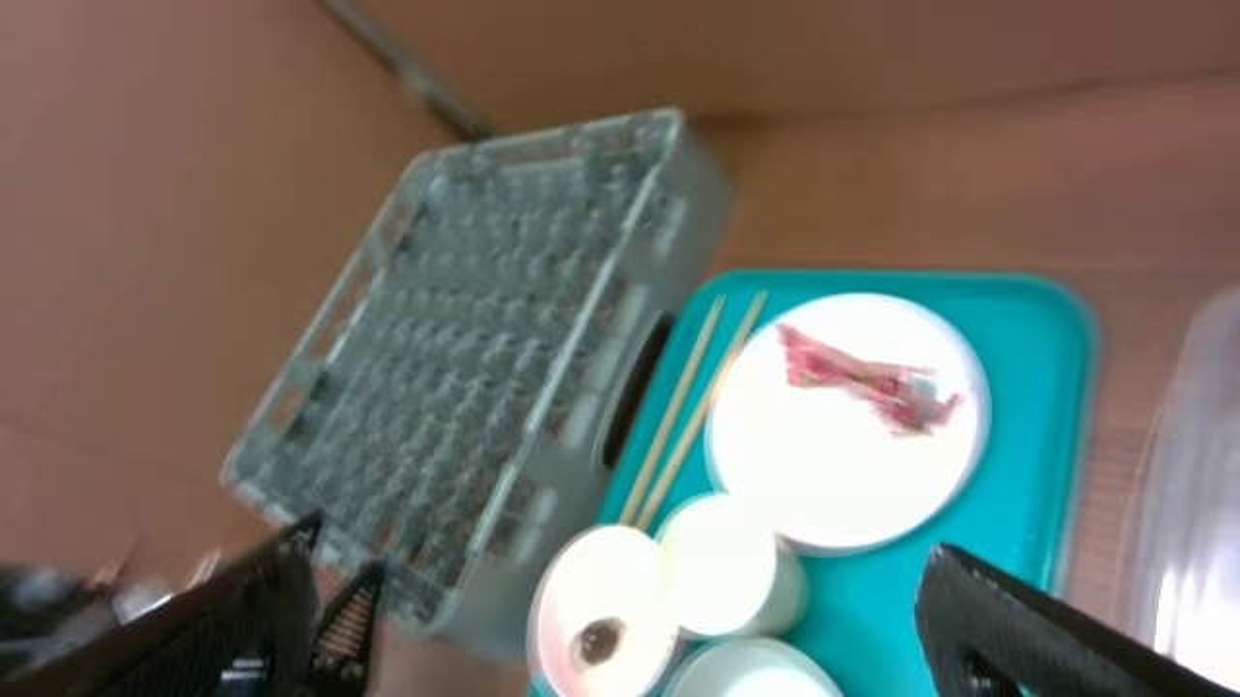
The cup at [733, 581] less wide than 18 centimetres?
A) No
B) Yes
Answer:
B) Yes
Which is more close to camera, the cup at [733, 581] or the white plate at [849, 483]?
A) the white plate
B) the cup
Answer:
B) the cup
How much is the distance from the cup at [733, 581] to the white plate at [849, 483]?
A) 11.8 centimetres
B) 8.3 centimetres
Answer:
A) 11.8 centimetres
